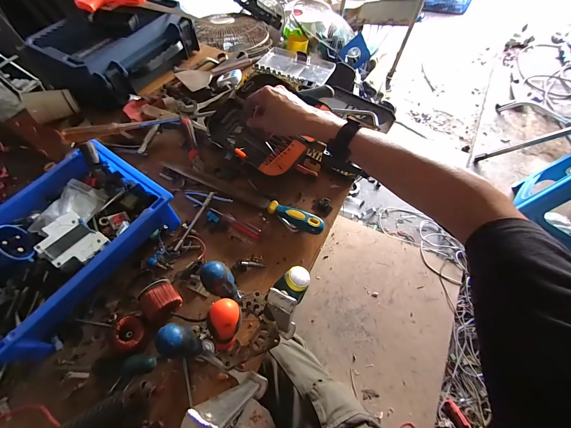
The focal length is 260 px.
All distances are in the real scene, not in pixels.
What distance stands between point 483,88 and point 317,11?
132.3 centimetres

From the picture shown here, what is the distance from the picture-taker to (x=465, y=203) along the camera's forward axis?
29.9cm

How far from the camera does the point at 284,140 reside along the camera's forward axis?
1.704 feet

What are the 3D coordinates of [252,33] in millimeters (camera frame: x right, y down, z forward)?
(-160, -888, 1272)

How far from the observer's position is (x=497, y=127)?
163.5 centimetres

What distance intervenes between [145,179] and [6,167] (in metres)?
0.302

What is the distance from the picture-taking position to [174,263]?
0.459 meters

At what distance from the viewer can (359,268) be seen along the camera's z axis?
3.853 feet

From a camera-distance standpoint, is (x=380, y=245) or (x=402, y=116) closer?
(x=380, y=245)

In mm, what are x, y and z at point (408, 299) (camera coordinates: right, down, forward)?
(522, 365, 1098)

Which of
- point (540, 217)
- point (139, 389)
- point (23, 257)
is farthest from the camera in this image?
point (540, 217)

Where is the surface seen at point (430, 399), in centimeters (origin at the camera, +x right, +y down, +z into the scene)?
(51.8, 66.4, 92.5)

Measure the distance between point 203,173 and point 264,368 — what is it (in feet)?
1.422

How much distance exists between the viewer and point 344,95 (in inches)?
25.27

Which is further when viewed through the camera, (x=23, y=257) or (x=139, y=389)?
(x=23, y=257)

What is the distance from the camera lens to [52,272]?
0.376 m

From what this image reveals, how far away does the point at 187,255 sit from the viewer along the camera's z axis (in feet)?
1.529

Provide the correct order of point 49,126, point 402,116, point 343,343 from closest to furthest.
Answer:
point 49,126 → point 343,343 → point 402,116

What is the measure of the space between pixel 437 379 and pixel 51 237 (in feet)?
3.916

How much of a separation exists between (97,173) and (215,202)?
211 millimetres

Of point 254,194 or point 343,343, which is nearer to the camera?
point 254,194

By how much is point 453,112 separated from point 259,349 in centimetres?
209.0

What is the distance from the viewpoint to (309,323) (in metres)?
1.061
